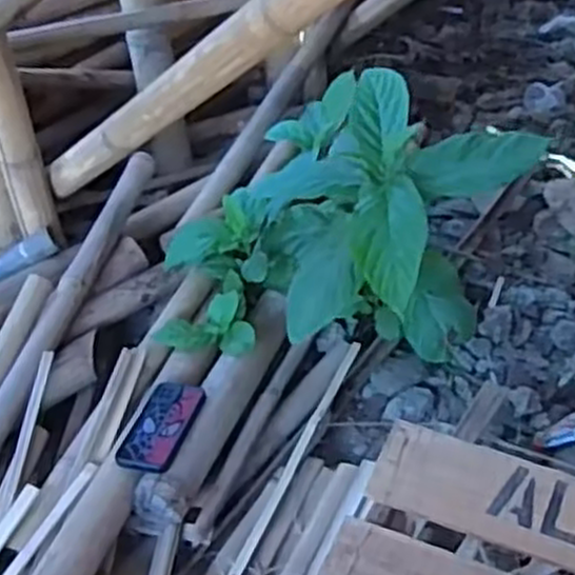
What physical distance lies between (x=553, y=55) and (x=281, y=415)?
1.377 m

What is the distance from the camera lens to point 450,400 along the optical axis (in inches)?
54.73

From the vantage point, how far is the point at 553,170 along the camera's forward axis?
1.814 metres

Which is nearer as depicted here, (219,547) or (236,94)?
(219,547)

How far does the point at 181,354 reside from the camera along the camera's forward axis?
1.291 meters

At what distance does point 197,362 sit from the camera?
1.295 meters

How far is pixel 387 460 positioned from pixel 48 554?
19.51 inches

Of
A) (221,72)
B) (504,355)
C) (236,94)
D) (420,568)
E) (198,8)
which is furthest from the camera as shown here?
(236,94)

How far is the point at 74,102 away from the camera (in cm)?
174.7

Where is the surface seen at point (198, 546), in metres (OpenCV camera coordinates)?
(-0.126, 0.365, 1.126)

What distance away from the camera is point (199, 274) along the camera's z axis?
1.404 metres

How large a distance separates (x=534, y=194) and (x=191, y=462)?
99.5 centimetres

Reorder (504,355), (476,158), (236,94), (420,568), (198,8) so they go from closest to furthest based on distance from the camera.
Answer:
(420,568) → (476,158) → (504,355) → (198,8) → (236,94)

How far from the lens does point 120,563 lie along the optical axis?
110.4 centimetres

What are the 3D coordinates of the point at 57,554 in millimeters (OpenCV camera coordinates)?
(-292, 339, 1003)

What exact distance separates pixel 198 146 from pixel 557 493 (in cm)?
135.9

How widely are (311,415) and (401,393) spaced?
0.579ft

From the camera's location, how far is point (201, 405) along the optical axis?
1.182 metres

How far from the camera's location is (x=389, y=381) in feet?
4.581

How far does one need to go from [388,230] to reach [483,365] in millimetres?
380

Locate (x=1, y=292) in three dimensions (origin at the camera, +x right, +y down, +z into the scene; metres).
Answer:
(-0.482, 0.009, 1.372)
